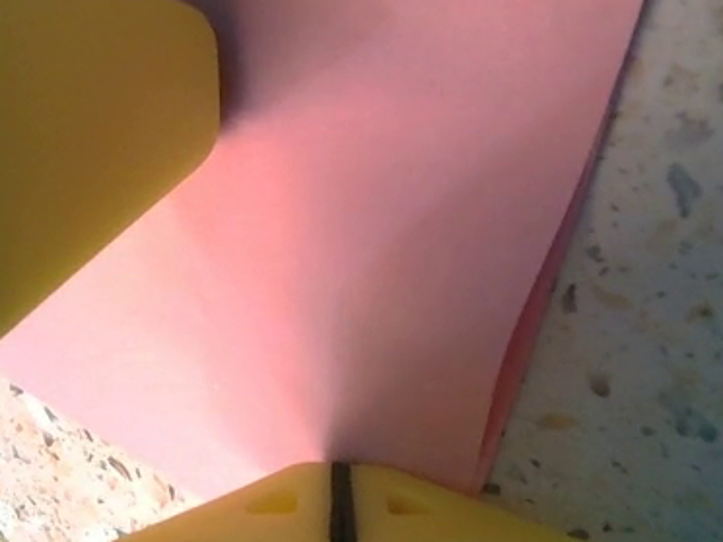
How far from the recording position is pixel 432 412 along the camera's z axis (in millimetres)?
84

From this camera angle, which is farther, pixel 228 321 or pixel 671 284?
pixel 228 321

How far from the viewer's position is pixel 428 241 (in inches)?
2.97

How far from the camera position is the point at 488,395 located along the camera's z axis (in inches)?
3.16

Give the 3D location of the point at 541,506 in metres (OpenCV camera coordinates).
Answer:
(0.019, 0.025, 0.083)

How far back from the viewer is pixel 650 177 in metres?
0.065

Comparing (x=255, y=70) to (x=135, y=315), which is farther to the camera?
(x=135, y=315)

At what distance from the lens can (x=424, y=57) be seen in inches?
2.67

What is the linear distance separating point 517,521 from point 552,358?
0.016 metres

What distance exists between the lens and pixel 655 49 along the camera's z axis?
61mm

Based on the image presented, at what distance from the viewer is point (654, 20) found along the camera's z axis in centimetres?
6.0

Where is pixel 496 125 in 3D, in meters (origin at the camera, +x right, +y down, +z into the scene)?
(0.012, -0.013, 0.068)

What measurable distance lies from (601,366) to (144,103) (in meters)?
0.049

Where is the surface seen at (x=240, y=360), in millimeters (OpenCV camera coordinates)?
(-15, 11, 94)

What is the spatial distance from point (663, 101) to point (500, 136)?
0.014m

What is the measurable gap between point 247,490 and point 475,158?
0.139 ft

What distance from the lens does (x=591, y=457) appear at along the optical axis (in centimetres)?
7.8

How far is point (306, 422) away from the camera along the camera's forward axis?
93mm

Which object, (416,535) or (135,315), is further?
(135,315)

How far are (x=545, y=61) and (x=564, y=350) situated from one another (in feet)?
0.092

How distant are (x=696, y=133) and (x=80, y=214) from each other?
5.0 centimetres
